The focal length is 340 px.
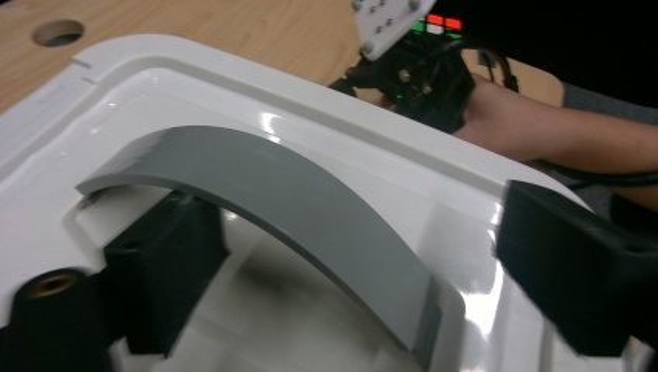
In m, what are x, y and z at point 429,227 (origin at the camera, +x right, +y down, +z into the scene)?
(0.040, 0.016, 0.134)

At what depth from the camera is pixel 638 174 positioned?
269mm

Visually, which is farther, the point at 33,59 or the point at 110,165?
the point at 33,59

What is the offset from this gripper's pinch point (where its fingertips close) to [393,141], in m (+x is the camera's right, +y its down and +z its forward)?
(0.018, -0.027, 0.034)

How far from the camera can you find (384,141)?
0.149 metres

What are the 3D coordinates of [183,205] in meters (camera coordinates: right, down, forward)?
(-0.032, 0.004, 0.073)

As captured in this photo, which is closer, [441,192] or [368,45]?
[441,192]

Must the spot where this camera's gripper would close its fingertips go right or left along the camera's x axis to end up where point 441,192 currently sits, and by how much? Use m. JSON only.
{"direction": "right", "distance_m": 0.038}

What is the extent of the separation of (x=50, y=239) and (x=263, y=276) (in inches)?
2.98

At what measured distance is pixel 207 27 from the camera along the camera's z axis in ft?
1.268

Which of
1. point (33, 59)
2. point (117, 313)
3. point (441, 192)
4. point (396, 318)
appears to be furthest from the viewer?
point (33, 59)

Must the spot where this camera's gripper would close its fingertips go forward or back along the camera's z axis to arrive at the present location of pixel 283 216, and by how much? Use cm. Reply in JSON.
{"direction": "back", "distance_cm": 3.4}

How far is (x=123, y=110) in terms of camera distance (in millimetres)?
151

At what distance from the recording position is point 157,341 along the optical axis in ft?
0.206

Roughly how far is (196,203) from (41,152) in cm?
10.8

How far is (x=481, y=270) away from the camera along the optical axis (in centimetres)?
12.5

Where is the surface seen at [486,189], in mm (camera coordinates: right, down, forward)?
(67, 1, 143)

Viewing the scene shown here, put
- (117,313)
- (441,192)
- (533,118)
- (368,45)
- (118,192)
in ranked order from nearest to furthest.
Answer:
(117,313), (118,192), (441,192), (368,45), (533,118)

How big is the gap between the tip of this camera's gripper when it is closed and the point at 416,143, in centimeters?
5.1

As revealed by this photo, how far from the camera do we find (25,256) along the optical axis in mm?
112

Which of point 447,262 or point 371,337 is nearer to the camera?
point 371,337

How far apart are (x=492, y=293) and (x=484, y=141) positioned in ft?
0.563

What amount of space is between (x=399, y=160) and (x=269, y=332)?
8.8 centimetres

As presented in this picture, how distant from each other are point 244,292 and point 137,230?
5.3cm

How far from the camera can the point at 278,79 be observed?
0.159 m

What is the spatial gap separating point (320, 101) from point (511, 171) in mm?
88

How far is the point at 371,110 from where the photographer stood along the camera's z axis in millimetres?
155
